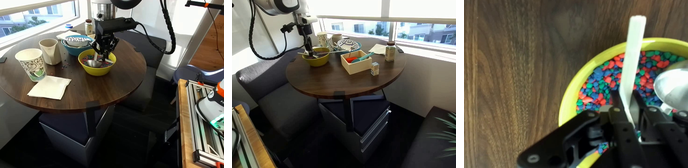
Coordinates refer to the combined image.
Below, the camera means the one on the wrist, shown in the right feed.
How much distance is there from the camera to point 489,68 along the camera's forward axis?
250mm

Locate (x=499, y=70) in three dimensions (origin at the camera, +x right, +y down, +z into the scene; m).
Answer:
(-0.101, -0.018, 0.249)

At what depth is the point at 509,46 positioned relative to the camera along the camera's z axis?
0.237 meters

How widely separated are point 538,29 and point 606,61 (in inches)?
3.96

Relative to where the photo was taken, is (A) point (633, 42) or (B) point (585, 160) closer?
(A) point (633, 42)

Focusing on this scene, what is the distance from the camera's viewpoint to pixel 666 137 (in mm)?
88

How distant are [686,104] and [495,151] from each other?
28.0 centimetres

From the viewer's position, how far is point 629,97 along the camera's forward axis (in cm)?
15.7

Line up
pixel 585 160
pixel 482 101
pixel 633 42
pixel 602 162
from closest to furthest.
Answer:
pixel 602 162 → pixel 633 42 → pixel 585 160 → pixel 482 101

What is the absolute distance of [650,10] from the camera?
200mm

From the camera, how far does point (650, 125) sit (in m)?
0.110

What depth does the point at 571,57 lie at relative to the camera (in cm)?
23.1

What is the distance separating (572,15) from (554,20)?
2.3 centimetres

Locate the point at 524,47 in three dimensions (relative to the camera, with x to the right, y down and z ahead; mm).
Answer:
(-65, -46, 235)

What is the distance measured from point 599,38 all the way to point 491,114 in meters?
0.190

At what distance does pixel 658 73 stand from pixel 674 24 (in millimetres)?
69

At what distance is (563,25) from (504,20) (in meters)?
0.073

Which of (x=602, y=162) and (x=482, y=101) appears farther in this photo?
(x=482, y=101)

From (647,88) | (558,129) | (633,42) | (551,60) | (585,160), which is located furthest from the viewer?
(551,60)

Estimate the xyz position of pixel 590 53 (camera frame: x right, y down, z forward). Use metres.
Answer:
(0.019, -0.038, 0.226)

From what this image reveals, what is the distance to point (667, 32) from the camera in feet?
0.669

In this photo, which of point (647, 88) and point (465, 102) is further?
point (465, 102)

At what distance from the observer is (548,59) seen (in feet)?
0.772
